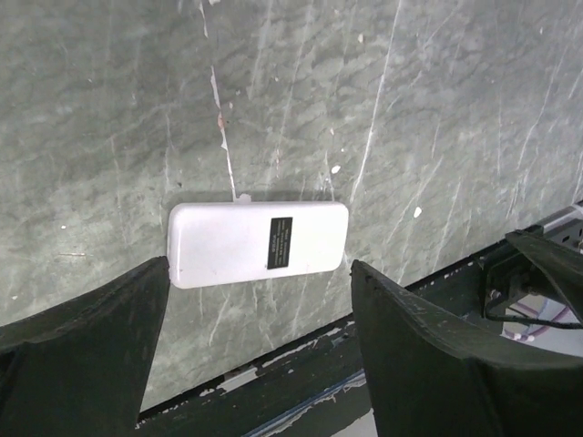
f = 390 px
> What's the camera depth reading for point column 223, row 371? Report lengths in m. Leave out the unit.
0.299
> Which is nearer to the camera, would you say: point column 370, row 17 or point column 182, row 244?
point column 182, row 244
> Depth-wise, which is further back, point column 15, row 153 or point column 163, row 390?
point column 163, row 390
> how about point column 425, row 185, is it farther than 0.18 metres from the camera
Yes.
